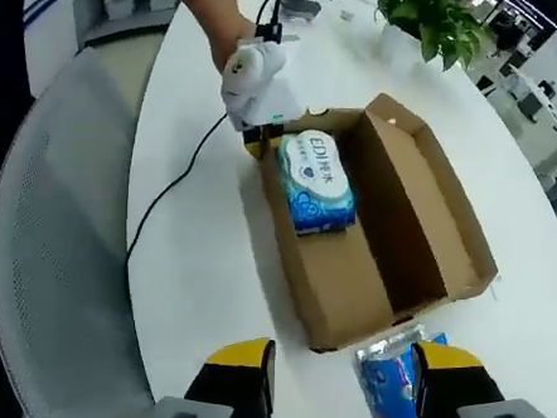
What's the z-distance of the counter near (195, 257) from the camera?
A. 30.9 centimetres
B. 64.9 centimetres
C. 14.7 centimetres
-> A
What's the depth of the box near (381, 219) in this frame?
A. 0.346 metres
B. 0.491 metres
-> A
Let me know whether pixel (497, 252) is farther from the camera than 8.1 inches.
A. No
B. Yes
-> B
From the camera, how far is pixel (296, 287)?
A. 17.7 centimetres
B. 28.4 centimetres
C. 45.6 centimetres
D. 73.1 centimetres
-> B
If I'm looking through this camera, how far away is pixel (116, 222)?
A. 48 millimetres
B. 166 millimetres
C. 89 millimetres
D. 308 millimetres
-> D
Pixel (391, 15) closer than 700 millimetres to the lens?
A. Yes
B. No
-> A
